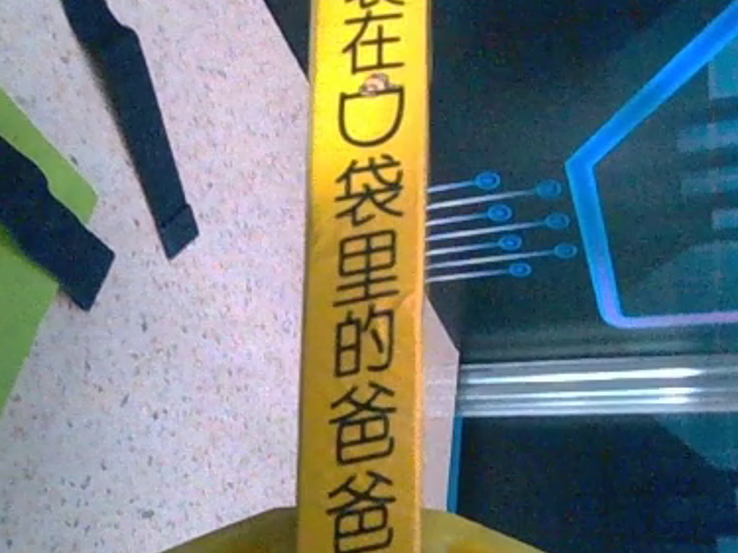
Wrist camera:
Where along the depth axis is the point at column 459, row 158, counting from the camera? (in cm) 52.7 cm.
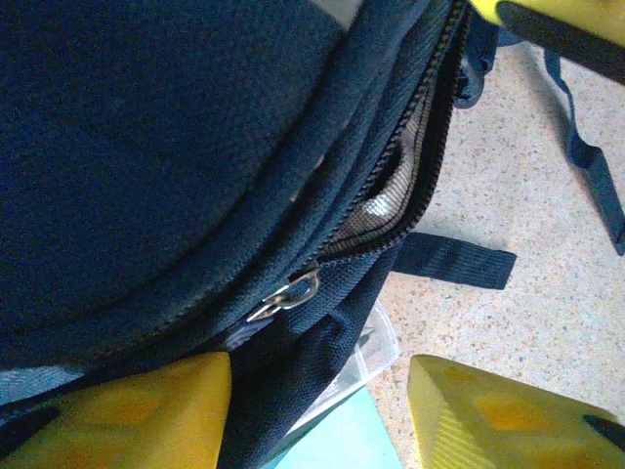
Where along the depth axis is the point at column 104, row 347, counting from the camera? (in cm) 6.8 cm.
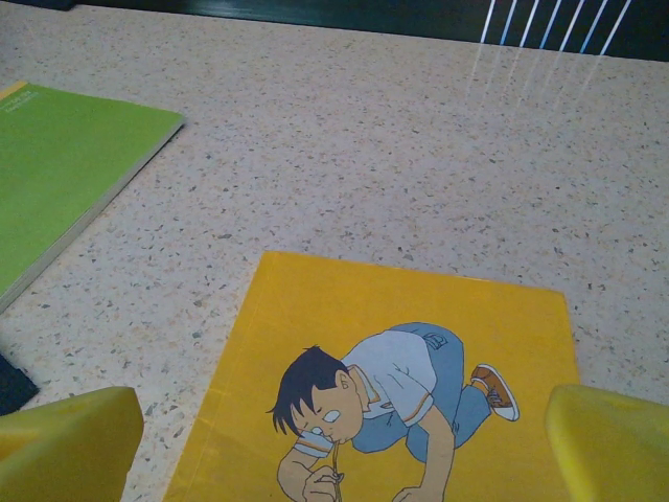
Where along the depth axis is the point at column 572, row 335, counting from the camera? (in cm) 18.6 cm.
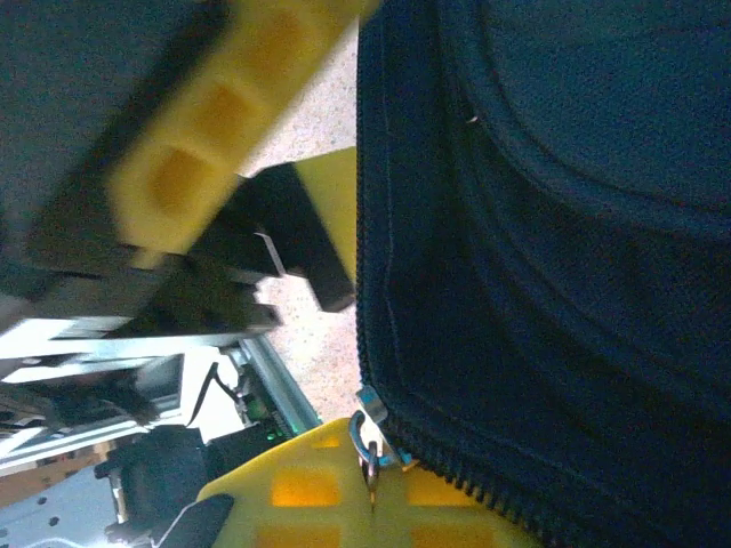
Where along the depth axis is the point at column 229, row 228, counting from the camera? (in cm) 15.4 cm.
